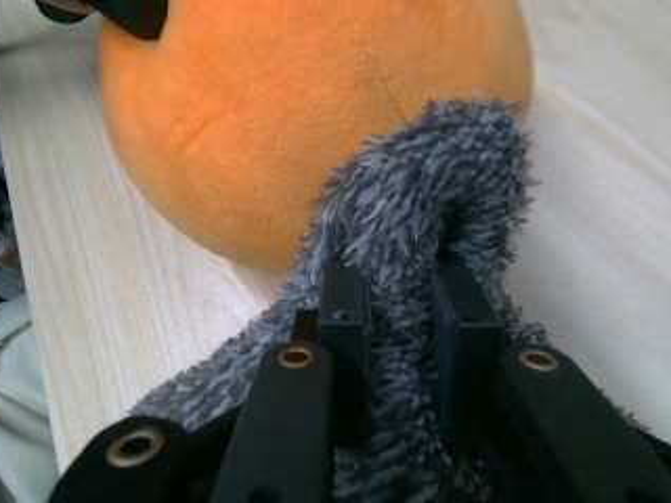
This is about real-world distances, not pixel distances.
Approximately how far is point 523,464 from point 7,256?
1248 mm

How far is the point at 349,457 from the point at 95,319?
134 millimetres

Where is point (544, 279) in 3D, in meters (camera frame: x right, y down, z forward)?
(0.066, 0.009, 0.142)

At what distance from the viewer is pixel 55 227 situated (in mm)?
202

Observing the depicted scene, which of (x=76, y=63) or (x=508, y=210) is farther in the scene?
(x=76, y=63)

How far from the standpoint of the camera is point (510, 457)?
6.4 cm

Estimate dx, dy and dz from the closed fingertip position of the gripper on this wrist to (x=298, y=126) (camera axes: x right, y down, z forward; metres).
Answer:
(-0.021, -0.038, 0.005)

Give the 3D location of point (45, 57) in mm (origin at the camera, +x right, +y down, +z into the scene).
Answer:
(-169, -113, 268)

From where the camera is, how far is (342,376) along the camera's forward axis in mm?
73

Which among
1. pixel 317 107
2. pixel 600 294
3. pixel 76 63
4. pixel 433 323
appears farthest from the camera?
pixel 76 63

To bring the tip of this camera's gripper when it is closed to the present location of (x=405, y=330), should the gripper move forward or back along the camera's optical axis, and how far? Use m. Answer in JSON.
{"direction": "back", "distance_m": 0.026}

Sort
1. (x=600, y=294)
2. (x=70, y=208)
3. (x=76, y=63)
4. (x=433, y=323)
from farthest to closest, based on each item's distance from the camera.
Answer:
(x=76, y=63)
(x=70, y=208)
(x=600, y=294)
(x=433, y=323)

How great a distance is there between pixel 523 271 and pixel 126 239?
15.3 centimetres

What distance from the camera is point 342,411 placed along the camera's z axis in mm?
75

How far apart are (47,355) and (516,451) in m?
0.17

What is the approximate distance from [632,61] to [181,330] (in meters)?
0.20

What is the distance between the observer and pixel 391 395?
0.08 metres

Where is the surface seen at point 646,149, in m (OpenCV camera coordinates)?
(0.108, -0.035, 0.155)

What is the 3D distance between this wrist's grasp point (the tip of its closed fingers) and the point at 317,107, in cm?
4.6

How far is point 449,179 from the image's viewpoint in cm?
8.8

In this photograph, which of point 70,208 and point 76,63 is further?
point 76,63

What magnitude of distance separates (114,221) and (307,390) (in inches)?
6.50

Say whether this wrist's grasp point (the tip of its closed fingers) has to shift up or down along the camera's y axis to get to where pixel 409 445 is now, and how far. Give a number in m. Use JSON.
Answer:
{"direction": "down", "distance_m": 0.027}

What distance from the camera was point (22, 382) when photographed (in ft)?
0.93

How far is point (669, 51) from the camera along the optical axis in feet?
0.56

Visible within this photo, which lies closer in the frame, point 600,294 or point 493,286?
point 493,286

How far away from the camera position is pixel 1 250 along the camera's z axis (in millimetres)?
1032
